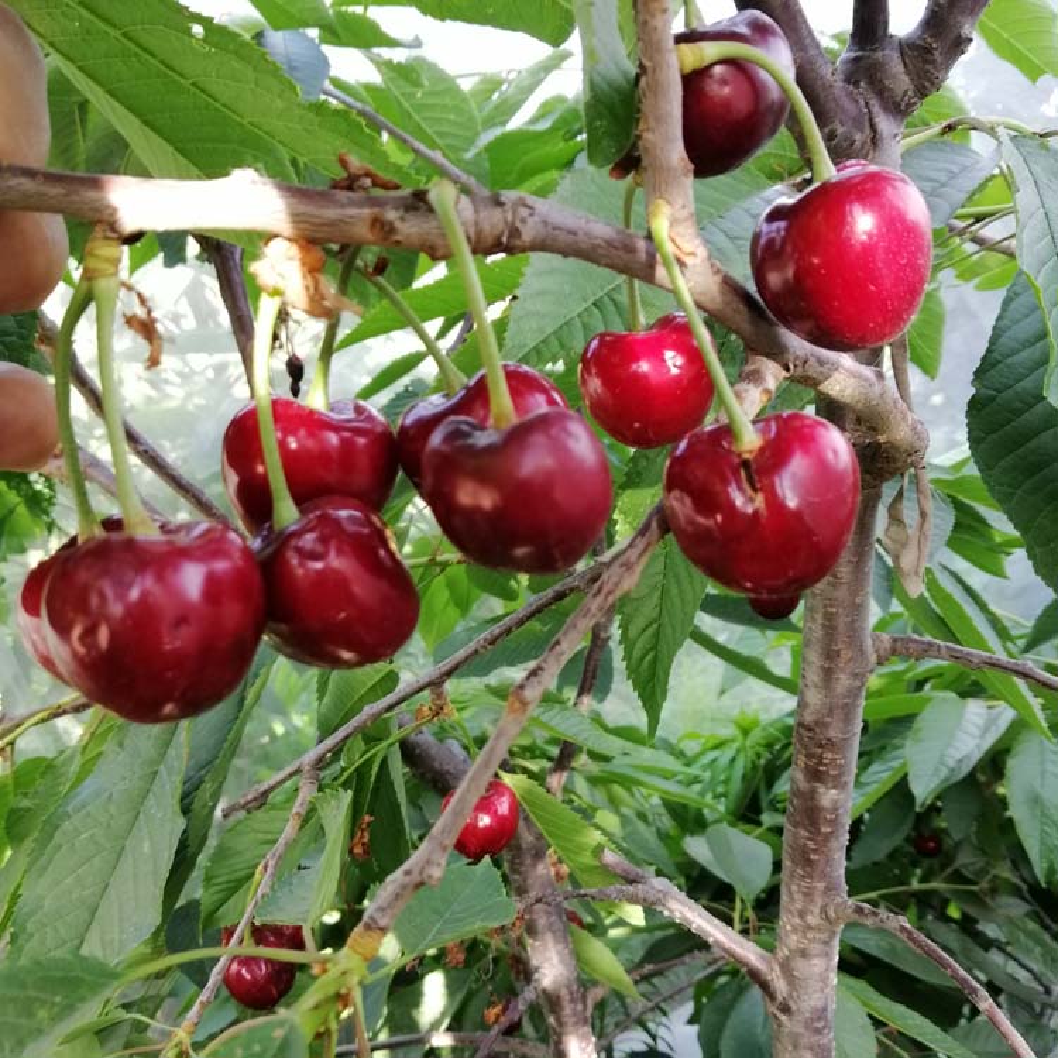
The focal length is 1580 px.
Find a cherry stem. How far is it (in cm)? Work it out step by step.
Position in the image: (107, 377)
Edges: (96, 233), (133, 532)
Size in the image = sqrt((133 - 96)**2 + (532 - 233)**2) = 301 px
True size ~ 3.5 cm
Distance from the camera = focal length * true size / size in the image = 1580 * 3.5 / 301 = 18.4 cm
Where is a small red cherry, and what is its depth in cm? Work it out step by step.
Position in the image: (763, 504)
Edges: (669, 522), (858, 485)
Size in the image = sqrt((858 - 669)**2 + (522 - 485)**2) = 193 px
True size ~ 2.5 cm
Distance from the camera = focal length * true size / size in the image = 1580 * 2.5 / 193 = 20.5 cm
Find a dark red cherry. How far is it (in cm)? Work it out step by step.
Position in the image: (155, 618)
Edges: (48, 641), (263, 596)
Size in the image = sqrt((263 - 48)**2 + (641 - 596)**2) = 220 px
True size ~ 2.7 cm
Distance from the camera = focal length * true size / size in the image = 1580 * 2.7 / 220 = 19.4 cm
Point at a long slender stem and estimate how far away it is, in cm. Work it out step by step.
Position in the image: (65, 411)
Edges: (79, 538), (82, 278)
Size in the image = sqrt((82 - 79)**2 + (538 - 278)**2) = 260 px
True size ~ 3.2 cm
Distance from the camera = focal length * true size / size in the image = 1580 * 3.2 / 260 = 19.4 cm
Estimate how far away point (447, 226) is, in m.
0.18
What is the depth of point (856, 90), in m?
0.29
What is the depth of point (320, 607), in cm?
20.0
